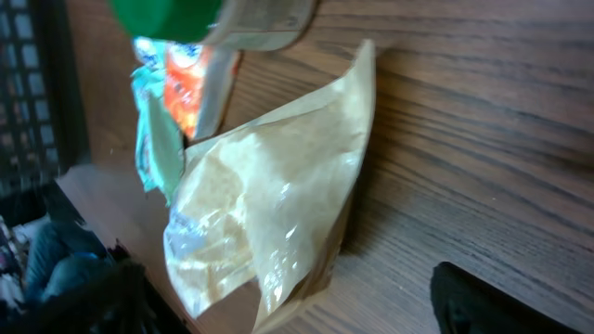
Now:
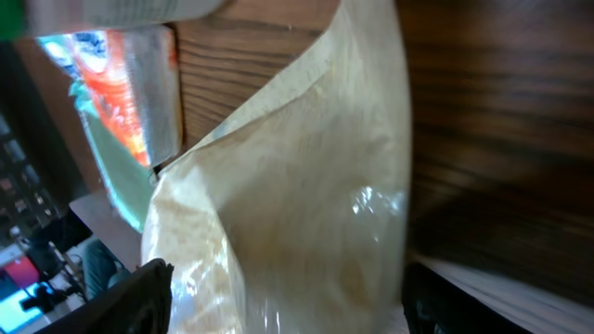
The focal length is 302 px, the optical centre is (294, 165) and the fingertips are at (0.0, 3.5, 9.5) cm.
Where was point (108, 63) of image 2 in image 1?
[195, 63]
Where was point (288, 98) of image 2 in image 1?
[311, 108]
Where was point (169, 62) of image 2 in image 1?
[231, 72]
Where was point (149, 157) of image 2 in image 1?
[196, 131]
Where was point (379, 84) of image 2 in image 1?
[362, 109]
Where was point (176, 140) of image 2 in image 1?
[215, 125]
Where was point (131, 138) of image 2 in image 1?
[187, 115]
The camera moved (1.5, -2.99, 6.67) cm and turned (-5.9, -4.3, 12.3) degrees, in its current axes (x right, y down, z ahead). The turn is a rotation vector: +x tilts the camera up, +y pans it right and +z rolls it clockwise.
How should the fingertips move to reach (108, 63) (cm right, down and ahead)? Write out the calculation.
Match in image 1: (195, 63)
Lens distortion: small
Corrected for the turn = (195, 63) rotated by (5.9, 4.3, -12.3) degrees = (193, 52)
Parallax in x = 193 - 108 = 85 px
Pixels from centre = 193 - 294 = -101 px
Depth = (focal length * move right - pixels from centre * move ahead) / parallax = (302 * 1.5 - (-101) * 6.67) / 85 = (453 - (-673.67)) / 85 = 1126.67 / 85 = 13.3 cm
Right of the camera: about -8.3 cm
Down from the camera: about -4.6 cm
Offset = (right, down, depth) - fingertips = (-8.3, -4.6, 13.3) - (0.0, 3.5, 9.5) = (-8.3, -8.1, 3.8) cm
Between the fingers? no
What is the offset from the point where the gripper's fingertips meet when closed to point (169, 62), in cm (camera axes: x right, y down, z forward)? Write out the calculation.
Match in image 1: (231, 72)
Lens distortion: small
Corrected for the turn = (231, 72) rotated by (5.9, 4.3, -12.3) degrees = (230, 52)
Parallax in x = 230 - 169 = 61 px
Pixels from centre = 230 - 294 = -64 px
Depth = (focal length * move right - pixels from centre * move ahead) / parallax = (302 * 1.5 - (-64) * 6.67) / 61 = (453 - (-426.88)) / 61 = 879.88 / 61 = 14.4 cm
Right of the camera = (x - centre x) * depth / focal length = (169 - 294) * 14.4 / 302 = -6.0 cm
Down from the camera = (y - centre y) * depth / focal length = (62 - 165) * 14.4 / 302 = -4.9 cm
Offset = (right, down, depth) - fingertips = (-6.0, -4.9, 14.4) - (0.0, 3.5, 9.5) = (-6.0, -8.4, 4.9) cm
Between the fingers? no
